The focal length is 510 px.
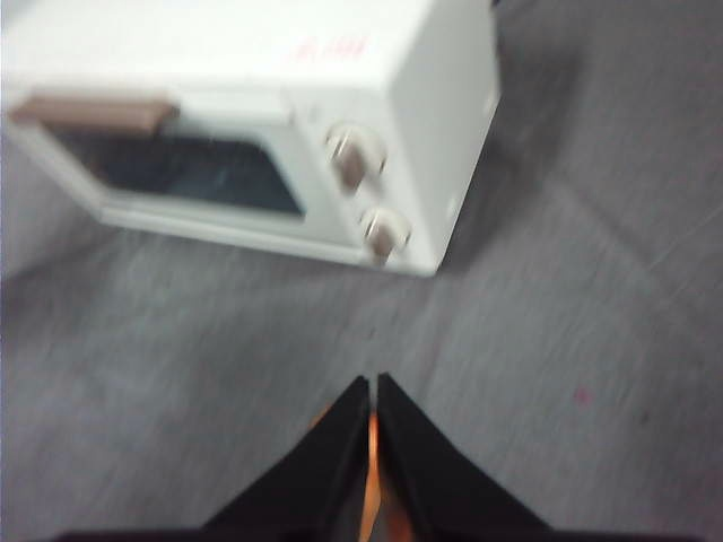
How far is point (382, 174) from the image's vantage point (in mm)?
306

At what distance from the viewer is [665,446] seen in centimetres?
30.9

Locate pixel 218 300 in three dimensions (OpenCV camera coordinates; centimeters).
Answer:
(-13.7, 2.8, 46.0)

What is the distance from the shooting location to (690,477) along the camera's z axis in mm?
297

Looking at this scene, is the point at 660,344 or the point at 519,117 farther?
the point at 519,117

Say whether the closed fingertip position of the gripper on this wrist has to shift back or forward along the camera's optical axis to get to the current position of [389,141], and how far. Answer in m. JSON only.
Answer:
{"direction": "forward", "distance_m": 0.158}

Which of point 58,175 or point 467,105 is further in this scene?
point 58,175

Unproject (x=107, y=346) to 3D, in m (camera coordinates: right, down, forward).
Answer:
(-0.236, 0.069, 0.461)

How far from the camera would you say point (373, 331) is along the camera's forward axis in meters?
0.403

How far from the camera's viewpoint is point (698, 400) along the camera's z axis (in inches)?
12.55

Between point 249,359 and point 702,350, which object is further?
point 249,359

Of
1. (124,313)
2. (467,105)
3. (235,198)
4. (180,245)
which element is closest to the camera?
(467,105)

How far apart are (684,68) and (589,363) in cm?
32.5

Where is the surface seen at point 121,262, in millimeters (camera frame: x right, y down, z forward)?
(-253, -7, 520)

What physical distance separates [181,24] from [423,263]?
228 millimetres

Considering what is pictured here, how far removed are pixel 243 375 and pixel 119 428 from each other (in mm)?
107

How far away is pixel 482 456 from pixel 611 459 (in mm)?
77

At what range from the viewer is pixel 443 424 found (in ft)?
1.143

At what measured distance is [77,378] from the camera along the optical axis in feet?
1.468

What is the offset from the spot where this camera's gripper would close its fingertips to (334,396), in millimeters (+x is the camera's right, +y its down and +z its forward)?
(-27, 65, 256)

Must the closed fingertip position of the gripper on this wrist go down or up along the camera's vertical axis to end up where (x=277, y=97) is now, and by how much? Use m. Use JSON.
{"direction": "up", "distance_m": 0.124}

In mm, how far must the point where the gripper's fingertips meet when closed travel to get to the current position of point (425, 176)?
218

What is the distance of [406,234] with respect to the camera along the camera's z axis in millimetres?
350

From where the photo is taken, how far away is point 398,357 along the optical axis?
38.5 cm

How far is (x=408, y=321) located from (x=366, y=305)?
0.128ft

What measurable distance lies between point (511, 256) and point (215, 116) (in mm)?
246

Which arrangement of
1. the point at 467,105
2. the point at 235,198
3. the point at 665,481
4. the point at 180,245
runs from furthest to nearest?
the point at 180,245, the point at 235,198, the point at 467,105, the point at 665,481
